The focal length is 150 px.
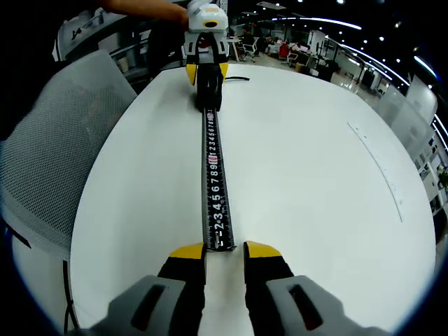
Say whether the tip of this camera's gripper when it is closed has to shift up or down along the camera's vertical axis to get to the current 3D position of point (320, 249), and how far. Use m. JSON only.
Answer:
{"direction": "down", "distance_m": 0.022}

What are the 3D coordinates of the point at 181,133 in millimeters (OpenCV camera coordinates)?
(-72, -62, 219)

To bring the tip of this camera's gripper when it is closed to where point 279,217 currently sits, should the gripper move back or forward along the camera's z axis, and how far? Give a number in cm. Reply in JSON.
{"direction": "forward", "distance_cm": 2.1}

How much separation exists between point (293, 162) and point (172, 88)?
358 millimetres

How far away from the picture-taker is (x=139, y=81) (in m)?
1.124

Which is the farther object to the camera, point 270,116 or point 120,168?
point 270,116

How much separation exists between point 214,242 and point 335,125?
0.358 meters

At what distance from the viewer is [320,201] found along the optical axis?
15.8 centimetres

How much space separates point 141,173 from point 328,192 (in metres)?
0.251

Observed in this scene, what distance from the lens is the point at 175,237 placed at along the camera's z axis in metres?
0.130

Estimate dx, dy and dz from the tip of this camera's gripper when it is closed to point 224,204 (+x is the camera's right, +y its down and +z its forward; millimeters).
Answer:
(-6, -32, 14)

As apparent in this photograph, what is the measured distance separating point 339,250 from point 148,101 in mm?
456

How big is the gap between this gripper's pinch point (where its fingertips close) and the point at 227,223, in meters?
0.017

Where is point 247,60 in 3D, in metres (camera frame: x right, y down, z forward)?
(0.569, -3.135, 3.213)

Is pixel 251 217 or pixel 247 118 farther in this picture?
pixel 247 118

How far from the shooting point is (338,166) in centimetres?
19.5

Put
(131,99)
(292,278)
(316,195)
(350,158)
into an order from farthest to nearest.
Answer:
(131,99), (350,158), (316,195), (292,278)

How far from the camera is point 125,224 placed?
132mm

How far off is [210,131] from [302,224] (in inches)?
6.67

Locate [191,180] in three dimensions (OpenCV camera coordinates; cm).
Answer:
(-4.2, 0.8, 17.0)

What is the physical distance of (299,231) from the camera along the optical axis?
0.136m

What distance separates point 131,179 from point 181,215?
0.089m

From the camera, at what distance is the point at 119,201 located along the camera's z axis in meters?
0.147

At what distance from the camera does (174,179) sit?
17.0cm

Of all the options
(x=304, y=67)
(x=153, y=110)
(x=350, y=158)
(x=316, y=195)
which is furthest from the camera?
(x=304, y=67)

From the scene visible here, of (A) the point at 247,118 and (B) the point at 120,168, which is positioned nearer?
(B) the point at 120,168

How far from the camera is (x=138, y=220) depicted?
136mm
